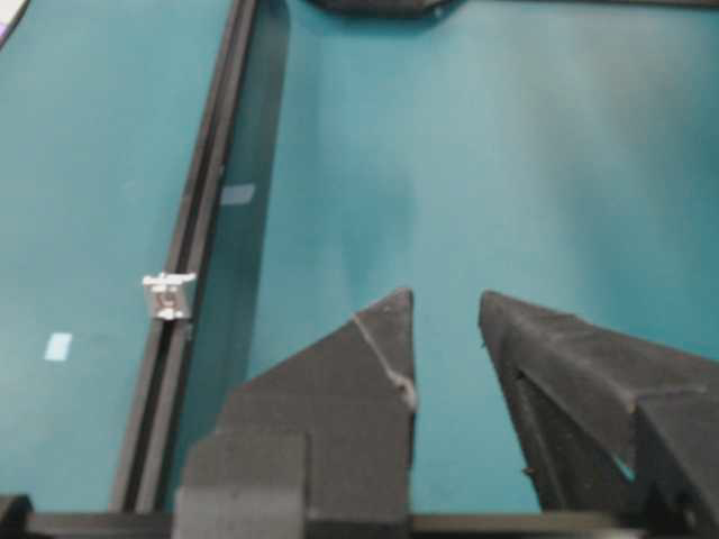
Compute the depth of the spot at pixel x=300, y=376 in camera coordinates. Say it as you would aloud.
Nine centimetres.

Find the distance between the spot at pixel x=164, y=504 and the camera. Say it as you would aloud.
Thirty-three centimetres.

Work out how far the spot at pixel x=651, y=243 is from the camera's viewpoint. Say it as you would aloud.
Forty-eight centimetres.

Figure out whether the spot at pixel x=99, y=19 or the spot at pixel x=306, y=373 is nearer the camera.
The spot at pixel x=306, y=373.

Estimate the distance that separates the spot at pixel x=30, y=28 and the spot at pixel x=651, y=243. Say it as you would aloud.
Fifty-three centimetres.

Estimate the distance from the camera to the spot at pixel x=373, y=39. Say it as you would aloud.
Sixty-four centimetres.

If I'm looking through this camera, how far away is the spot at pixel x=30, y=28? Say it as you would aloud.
Sixty-three centimetres.

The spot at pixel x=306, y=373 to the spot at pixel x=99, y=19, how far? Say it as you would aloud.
Sixty-four centimetres.

